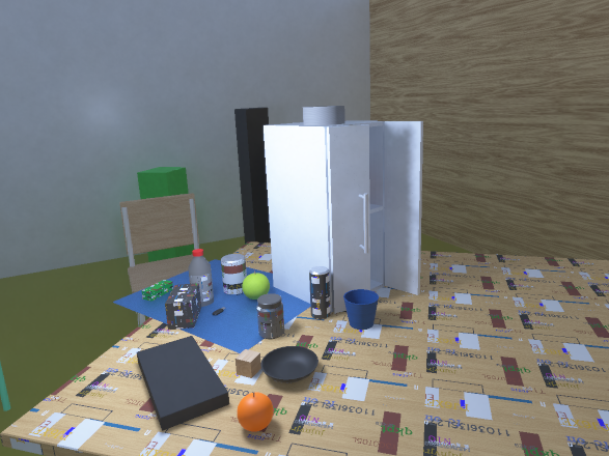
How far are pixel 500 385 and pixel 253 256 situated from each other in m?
1.00

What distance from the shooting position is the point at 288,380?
2.906 ft

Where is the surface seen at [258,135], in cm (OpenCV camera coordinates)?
(-28.9, -58.6, 271.2)

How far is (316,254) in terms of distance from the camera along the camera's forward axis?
1187mm

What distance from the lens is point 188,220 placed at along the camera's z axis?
8.807 ft

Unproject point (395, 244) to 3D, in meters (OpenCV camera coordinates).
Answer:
(0.268, 0.046, 1.278)

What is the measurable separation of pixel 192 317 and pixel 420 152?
0.74 metres

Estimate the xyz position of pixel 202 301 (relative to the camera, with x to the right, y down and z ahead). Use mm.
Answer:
(-292, 208, 1268)

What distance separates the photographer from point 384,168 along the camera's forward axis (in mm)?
1242

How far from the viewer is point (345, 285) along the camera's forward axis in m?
1.18

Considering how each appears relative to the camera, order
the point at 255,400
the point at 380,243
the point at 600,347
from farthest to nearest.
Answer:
the point at 380,243 → the point at 600,347 → the point at 255,400

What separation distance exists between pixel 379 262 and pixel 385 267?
24 mm

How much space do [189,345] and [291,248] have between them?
397 mm

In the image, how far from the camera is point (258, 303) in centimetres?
106.7

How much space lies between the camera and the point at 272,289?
4.470 ft

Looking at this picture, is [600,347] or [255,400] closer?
[255,400]

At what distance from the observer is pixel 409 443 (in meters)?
0.75

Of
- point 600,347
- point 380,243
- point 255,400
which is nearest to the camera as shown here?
point 255,400

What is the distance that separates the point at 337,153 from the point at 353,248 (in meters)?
0.26

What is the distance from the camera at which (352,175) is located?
1105mm

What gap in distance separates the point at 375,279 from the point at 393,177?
332 mm
